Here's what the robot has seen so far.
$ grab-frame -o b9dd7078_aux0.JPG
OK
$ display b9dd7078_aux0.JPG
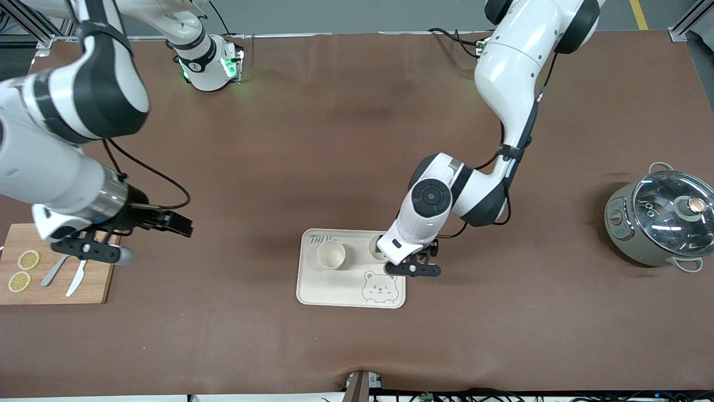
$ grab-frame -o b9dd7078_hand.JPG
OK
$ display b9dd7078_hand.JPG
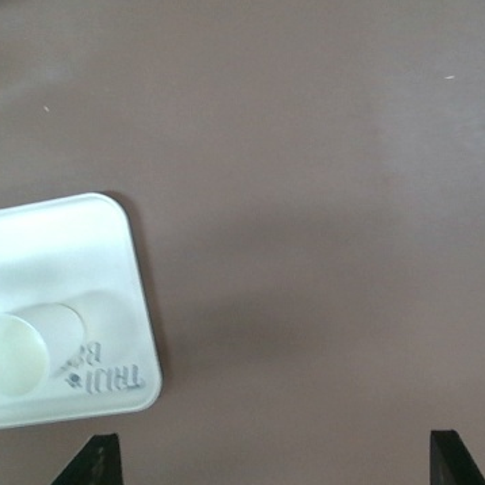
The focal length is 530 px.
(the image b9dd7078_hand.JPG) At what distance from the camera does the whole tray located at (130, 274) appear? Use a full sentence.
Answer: The range from the camera to the whole tray located at (130, 274) is 20.3 inches.
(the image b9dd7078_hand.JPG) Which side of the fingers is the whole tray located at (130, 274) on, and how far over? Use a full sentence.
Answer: The sideways correction needed to align the end effector with the whole tray located at (130, 274) is 6.4 inches to the left.
